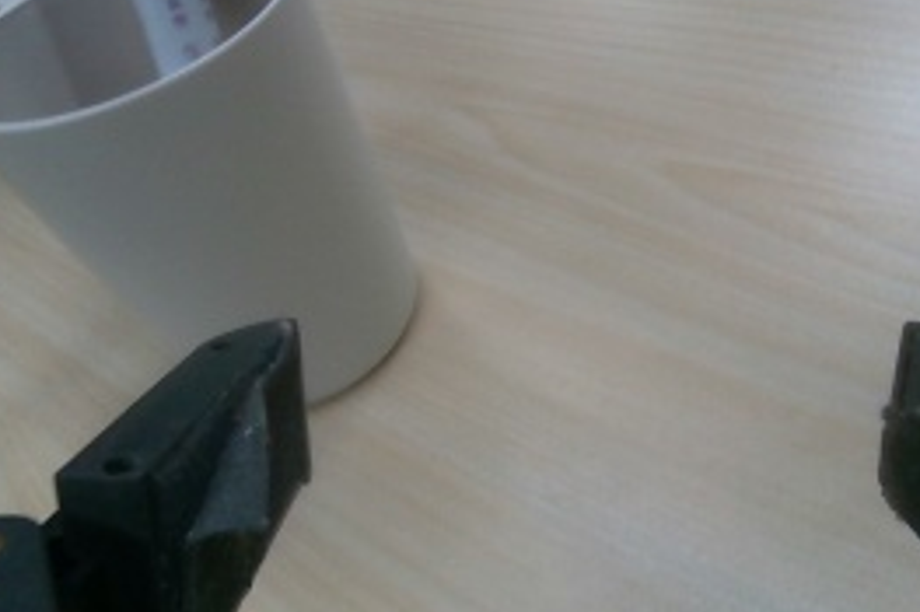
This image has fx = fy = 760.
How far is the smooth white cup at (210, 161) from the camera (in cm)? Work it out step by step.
Actual size ≈ 6.4 cm
Edges: (50, 224), (347, 109)
Size in the image = √((347 - 50)² + (224 - 109)²) = 318 px
Depth = focal length · actual size / size in the image = 760 · 6.4 / 318 = 15.3 cm
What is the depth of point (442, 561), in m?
0.17
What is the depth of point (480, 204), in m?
0.24
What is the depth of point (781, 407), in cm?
17.5
